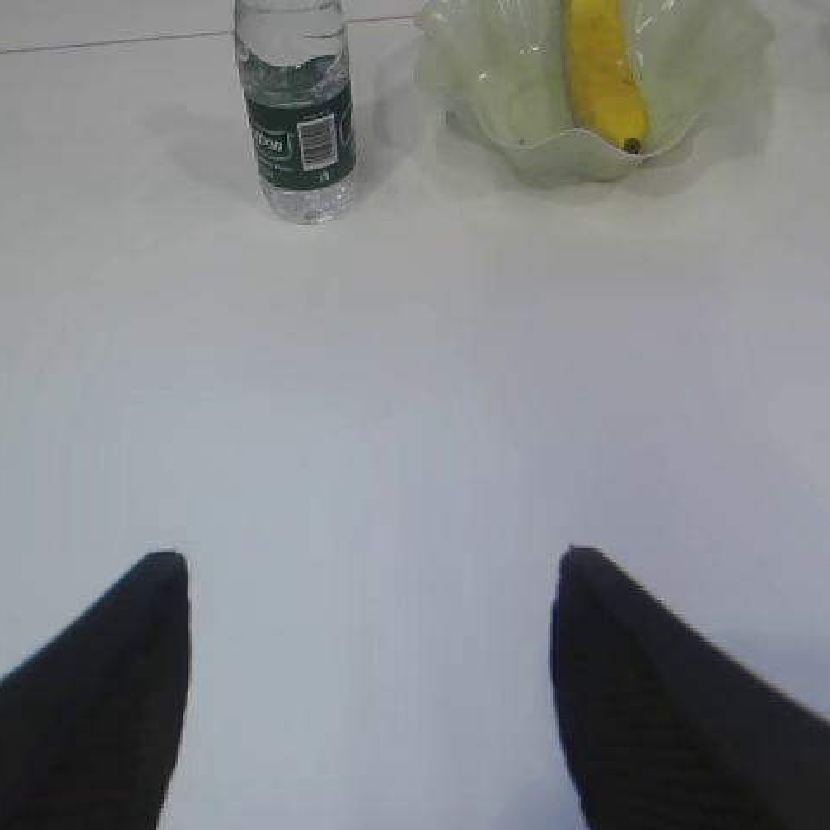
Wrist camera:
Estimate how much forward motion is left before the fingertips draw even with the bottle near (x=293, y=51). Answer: 36.3cm.
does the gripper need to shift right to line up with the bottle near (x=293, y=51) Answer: No.
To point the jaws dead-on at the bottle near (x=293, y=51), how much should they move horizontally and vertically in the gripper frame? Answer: Left 3.5cm and up 7.6cm.
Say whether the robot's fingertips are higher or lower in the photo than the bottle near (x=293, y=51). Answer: Lower.
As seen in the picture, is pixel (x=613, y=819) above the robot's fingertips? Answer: No.
